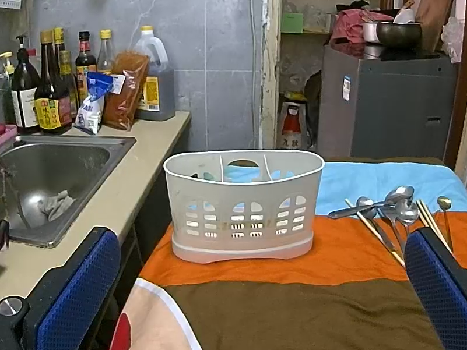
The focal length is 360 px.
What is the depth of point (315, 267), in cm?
43.0
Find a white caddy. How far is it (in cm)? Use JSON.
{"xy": [243, 204], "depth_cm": 39.6}
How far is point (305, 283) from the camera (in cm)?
39.5
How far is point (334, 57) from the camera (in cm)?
164.0
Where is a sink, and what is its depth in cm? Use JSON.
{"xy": [56, 172], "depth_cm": 79.1}
